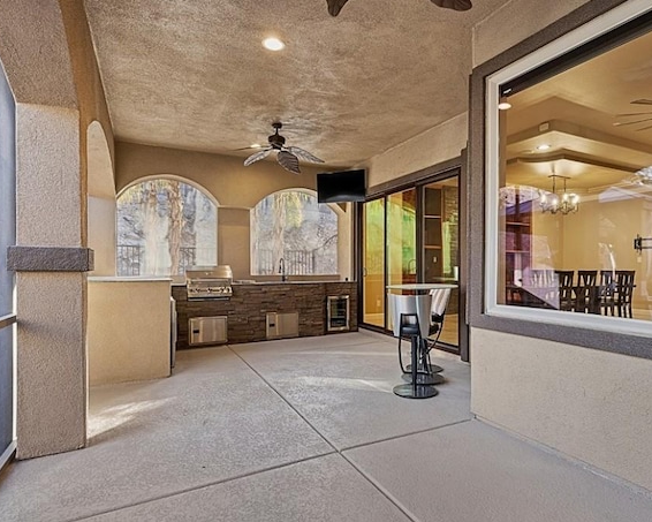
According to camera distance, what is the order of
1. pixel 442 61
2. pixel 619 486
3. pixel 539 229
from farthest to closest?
pixel 539 229, pixel 442 61, pixel 619 486

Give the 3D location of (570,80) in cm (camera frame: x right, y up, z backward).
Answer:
(190, 140, -300)

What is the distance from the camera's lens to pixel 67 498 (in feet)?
6.48

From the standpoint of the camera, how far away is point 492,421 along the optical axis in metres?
2.78

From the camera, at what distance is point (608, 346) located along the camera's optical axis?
2.09m

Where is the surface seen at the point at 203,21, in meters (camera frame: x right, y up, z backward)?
(-0.92, 1.81, -2.99)

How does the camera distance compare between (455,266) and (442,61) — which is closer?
(442,61)

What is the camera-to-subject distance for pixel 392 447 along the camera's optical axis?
2457 mm

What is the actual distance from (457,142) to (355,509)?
4.39 metres

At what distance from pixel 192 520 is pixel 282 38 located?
3.34m

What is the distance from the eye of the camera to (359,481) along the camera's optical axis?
207cm

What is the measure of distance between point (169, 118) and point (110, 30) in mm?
1840

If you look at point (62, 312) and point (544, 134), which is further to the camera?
point (544, 134)

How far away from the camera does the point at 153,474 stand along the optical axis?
2192mm

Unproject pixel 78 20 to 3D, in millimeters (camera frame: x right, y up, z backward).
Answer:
(-1640, 1598, -2650)

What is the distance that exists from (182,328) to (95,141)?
2717mm

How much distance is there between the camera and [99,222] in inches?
221

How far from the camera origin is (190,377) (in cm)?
416

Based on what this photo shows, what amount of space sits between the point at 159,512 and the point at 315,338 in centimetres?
462

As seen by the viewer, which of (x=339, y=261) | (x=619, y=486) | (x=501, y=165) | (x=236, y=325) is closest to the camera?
(x=619, y=486)

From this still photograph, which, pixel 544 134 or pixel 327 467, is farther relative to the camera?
pixel 544 134

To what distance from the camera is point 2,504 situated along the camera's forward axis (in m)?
1.94

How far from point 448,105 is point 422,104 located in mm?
325
